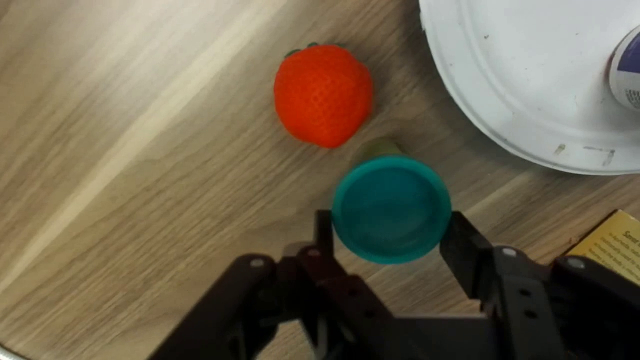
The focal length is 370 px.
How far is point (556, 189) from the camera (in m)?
0.215
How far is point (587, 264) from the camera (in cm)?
11.6
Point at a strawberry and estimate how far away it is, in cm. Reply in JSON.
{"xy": [323, 95], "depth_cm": 15.0}
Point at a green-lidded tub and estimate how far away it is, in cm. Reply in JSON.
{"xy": [392, 210], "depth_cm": 16.9}
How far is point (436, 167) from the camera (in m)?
0.209
